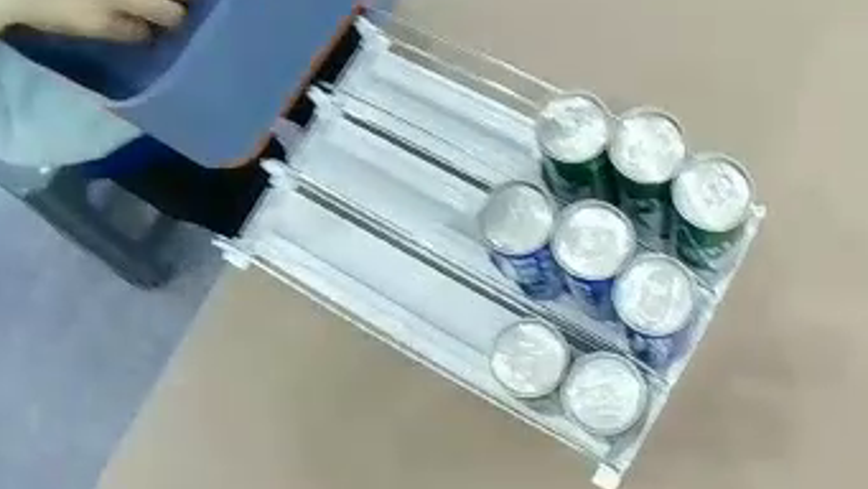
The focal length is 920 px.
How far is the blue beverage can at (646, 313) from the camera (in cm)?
57.1
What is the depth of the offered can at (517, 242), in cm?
58.9
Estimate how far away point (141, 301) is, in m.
1.798
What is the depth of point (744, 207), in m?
0.568
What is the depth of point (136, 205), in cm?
183.4
